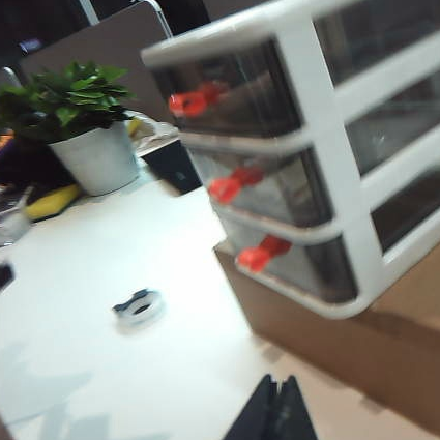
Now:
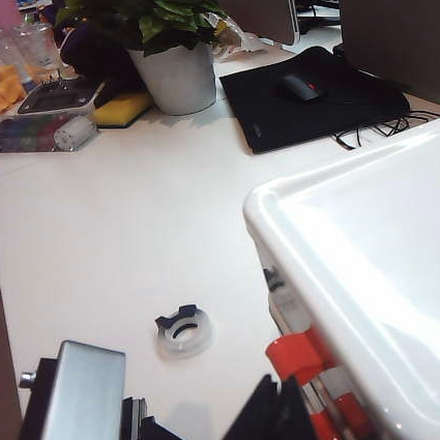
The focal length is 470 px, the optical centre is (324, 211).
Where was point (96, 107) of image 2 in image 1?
[29, 203]
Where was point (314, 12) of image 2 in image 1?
hidden
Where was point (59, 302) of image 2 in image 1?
[20, 335]
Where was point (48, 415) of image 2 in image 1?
moved
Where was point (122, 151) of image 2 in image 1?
[59, 229]
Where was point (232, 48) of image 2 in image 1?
[147, 137]
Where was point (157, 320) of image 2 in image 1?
[114, 308]
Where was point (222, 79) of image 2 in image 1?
[143, 157]
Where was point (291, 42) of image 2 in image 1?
hidden
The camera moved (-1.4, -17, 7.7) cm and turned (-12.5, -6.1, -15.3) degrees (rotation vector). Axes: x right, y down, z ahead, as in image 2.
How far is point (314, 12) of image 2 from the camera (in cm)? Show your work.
Same point in image 1: hidden, so can't triangulate
Depth by eye ≈ 125.3 cm
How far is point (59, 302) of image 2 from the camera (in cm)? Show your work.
Same point in image 1: (20, 335)
Lens distortion: small
Without the rotation = (20, 335) rotated by (12.5, 6.1, 15.3) degrees = (83, 155)
Shift in y = 155 − 302 = -147 px
Pixels from centre = 155 − 211 = -56 px
Depth = (focal length × move down − pixels from centre × move ahead) / shift = (470 × (-17) − (-56) × 7.7) / (-147) = (-7990 − (-431.2)) / (-147) = -7558.8 / (-147) = 51.4 cm
